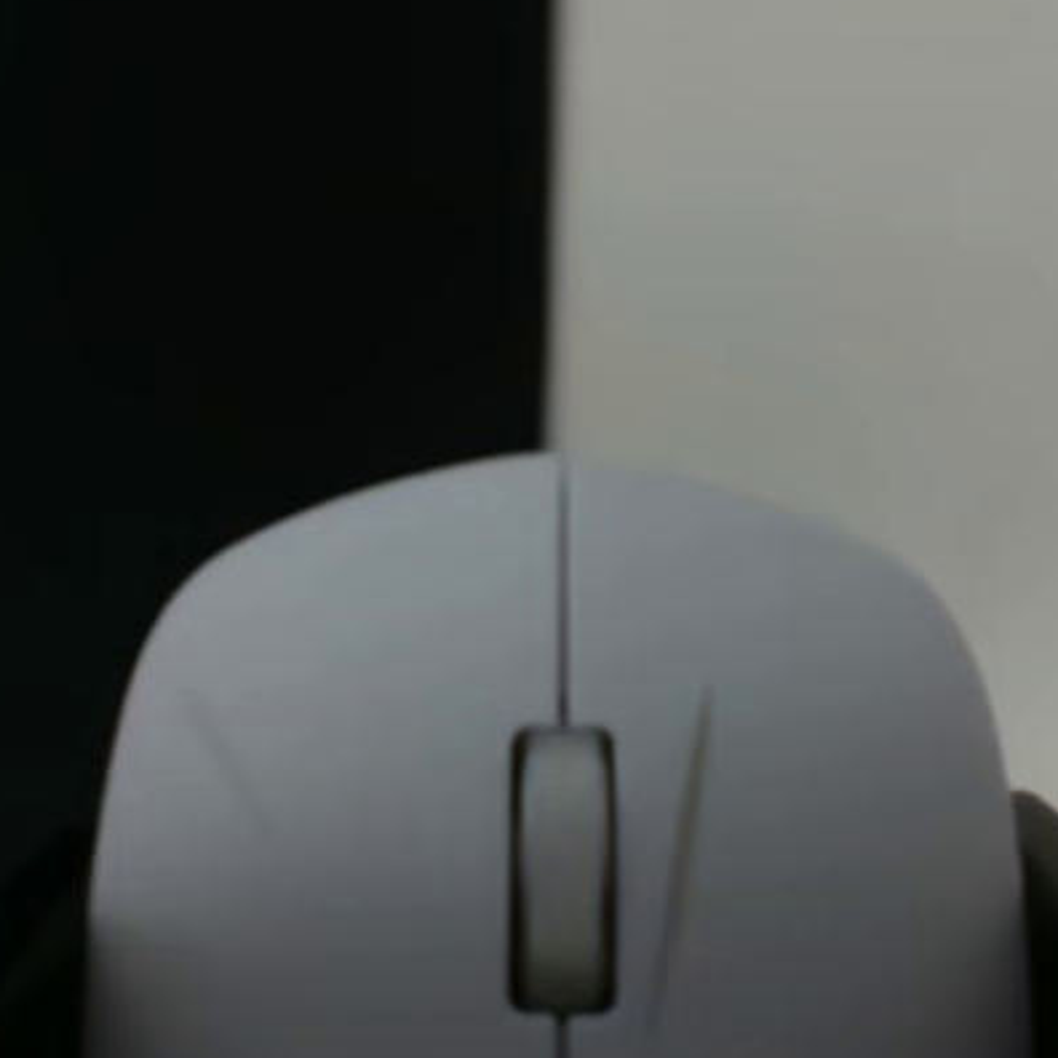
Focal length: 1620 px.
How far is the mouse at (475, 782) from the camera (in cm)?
10.3
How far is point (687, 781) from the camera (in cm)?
10.1
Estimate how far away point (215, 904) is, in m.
0.100
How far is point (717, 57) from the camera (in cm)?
21.7
